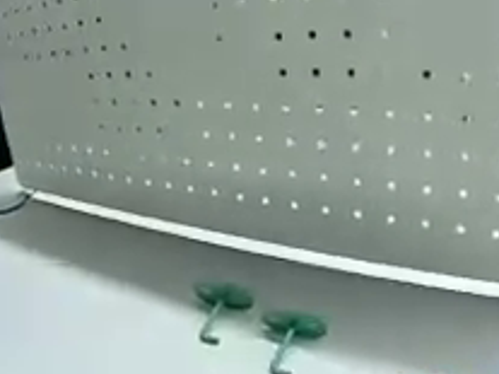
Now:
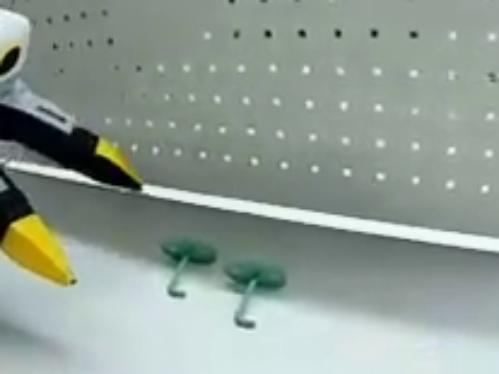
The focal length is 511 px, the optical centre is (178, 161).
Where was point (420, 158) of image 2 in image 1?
[465, 205]
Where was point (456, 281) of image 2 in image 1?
[496, 332]
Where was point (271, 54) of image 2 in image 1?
[315, 93]
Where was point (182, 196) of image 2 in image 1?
[220, 239]
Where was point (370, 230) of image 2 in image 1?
[407, 278]
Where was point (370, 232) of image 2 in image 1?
[407, 281]
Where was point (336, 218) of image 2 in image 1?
[373, 265]
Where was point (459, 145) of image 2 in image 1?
out of view
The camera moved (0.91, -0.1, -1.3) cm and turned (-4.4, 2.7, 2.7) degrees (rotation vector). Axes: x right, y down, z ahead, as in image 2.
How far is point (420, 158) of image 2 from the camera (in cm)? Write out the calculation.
Same point in image 1: (465, 205)
Lens distortion: too large to triangulate
Depth ≈ 32.2 cm
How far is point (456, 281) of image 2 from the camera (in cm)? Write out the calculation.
Same point in image 1: (496, 332)
Lens distortion: too large to triangulate
Depth ≈ 29.8 cm
